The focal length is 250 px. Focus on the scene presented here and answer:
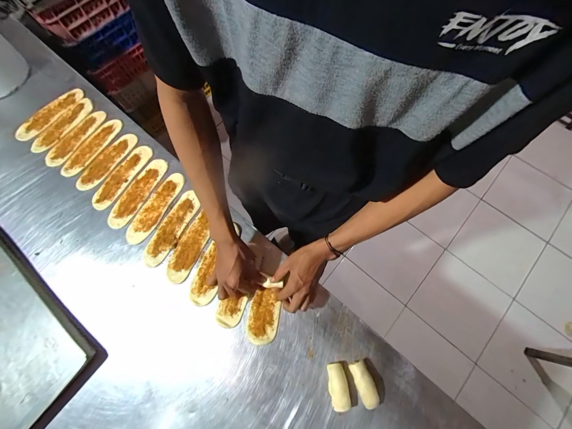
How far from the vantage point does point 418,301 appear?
1.341 metres

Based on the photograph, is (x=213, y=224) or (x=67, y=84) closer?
(x=213, y=224)

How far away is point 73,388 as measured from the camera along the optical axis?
51.5 cm

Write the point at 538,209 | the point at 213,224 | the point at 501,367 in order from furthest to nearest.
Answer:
the point at 538,209, the point at 501,367, the point at 213,224

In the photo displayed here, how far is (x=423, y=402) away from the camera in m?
0.504

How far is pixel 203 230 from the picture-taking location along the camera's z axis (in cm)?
61.7

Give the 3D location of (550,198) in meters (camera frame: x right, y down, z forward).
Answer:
(1.609, -0.099, 1.494)

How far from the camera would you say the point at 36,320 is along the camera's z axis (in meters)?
0.556

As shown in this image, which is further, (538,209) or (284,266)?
(538,209)

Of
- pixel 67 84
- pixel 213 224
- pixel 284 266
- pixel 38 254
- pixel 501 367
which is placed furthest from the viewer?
pixel 501 367

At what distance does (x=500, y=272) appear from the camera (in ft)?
4.566

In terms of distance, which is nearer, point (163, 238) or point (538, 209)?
point (163, 238)

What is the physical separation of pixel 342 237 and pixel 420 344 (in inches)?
45.45

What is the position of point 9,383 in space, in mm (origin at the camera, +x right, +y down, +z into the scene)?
(-581, 356, 516)

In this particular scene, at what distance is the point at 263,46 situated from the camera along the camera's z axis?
233 millimetres

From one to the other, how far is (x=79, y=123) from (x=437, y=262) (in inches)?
67.25

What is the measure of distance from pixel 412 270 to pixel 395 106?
4.463 ft

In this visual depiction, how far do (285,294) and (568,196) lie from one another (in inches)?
77.90

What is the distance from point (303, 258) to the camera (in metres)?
0.506

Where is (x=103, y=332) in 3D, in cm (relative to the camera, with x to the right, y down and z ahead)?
(-40.3, 26.0, 54.1)

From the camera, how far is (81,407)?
20.20 inches

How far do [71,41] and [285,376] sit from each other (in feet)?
4.896

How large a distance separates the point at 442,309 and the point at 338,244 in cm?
121.0
